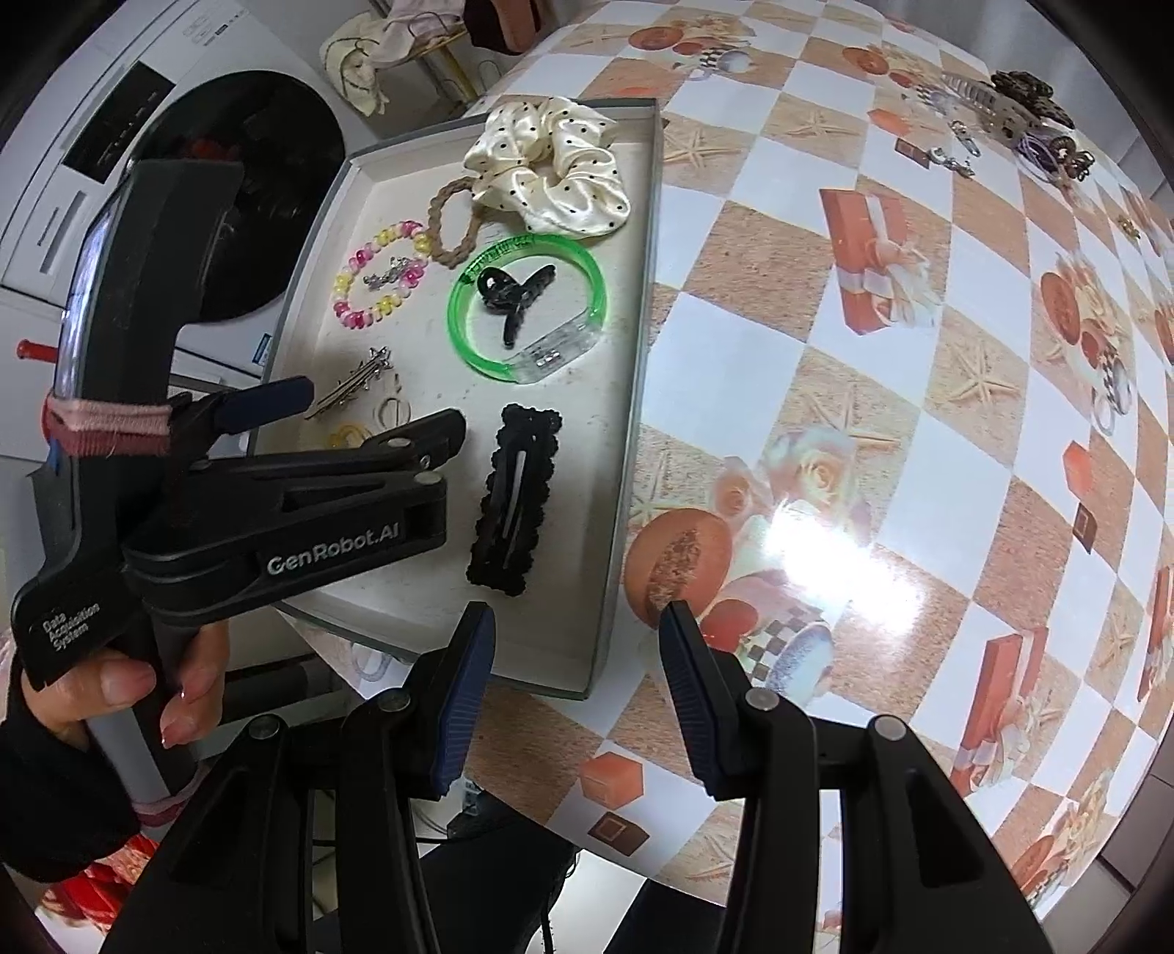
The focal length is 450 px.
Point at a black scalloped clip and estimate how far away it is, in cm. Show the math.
Location: (523, 459)
Endpoints: (494, 588), (535, 409)
Size in pixels = √((535 - 494)² + (588 - 409)²) = 184 px
True size ≈ 8.2 cm
Depth = focal length × true size / size in pixels = 450 × 8.2 / 184 = 20.1 cm
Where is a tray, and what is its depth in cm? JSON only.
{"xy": [405, 607], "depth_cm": 21.2}
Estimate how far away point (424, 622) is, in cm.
20.9
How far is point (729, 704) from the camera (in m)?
0.078
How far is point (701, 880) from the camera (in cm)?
16.4
